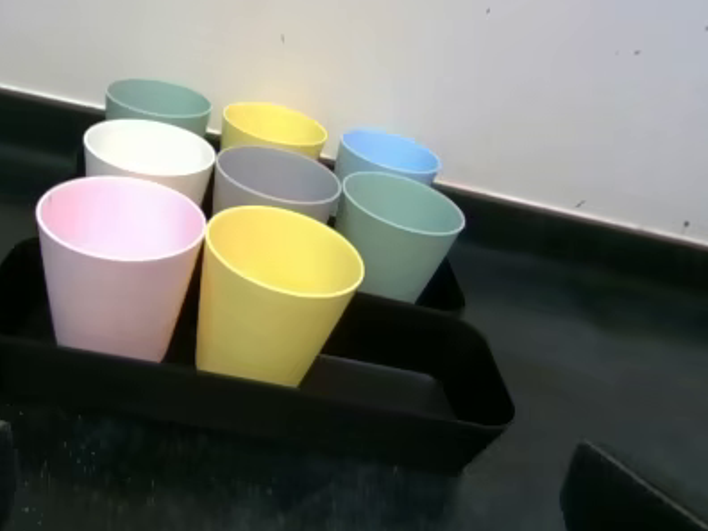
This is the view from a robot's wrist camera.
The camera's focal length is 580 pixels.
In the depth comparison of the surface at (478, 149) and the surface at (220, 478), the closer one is the surface at (220, 478).
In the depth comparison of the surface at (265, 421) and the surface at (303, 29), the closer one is the surface at (265, 421).
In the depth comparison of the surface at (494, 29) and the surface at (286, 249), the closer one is the surface at (286, 249).
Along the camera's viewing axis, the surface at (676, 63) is 56 cm out.
